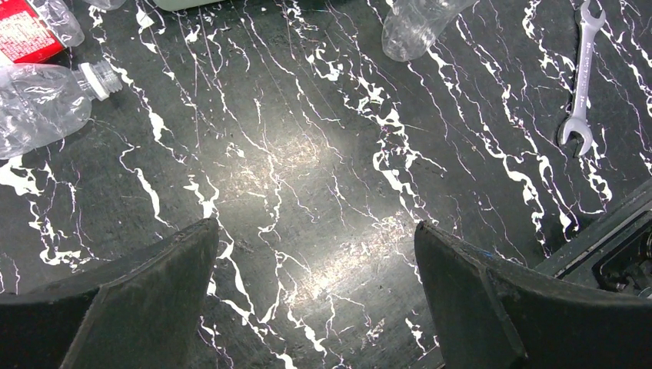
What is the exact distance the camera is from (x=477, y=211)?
0.389 m

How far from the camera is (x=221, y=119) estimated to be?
1.106 ft

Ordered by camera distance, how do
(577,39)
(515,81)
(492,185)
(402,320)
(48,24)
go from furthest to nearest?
(577,39) → (515,81) → (492,185) → (402,320) → (48,24)

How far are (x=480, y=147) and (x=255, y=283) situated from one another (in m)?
0.303

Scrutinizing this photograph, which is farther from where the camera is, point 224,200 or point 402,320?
point 402,320

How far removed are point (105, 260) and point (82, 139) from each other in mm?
115

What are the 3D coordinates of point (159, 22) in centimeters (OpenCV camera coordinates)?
(-16.3, -16.8, 33.5)

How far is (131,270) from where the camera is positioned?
8.8 centimetres

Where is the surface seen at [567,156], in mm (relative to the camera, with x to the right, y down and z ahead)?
(323, -41, 428)

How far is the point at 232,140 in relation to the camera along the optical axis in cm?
33.7

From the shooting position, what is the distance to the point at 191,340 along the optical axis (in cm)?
12.1

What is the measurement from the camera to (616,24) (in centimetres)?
47.4

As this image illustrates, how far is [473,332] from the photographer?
0.093m

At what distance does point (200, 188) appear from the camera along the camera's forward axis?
12.81 inches

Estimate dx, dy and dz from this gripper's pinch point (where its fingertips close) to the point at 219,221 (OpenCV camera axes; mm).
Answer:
(-96, 16, 176)

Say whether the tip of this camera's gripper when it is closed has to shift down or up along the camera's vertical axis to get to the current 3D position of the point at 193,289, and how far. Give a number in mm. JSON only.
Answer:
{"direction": "down", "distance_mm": 20}

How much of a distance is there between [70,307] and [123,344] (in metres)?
0.022

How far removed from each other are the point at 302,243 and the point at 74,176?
222 millimetres

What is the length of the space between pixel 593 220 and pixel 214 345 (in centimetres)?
48.1

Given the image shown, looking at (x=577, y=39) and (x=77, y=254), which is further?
(x=577, y=39)

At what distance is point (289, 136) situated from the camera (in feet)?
1.150

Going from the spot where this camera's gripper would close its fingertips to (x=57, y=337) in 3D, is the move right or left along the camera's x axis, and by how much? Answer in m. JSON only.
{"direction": "left", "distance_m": 0.045}

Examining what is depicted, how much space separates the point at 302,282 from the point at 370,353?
0.104 meters

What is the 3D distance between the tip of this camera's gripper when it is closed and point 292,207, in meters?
0.195

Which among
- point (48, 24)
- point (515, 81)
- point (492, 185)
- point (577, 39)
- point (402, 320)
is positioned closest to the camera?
point (48, 24)

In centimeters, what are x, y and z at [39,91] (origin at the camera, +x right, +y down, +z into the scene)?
(-22.1, -7.6, 25.8)

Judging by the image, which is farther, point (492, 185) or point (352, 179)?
point (492, 185)
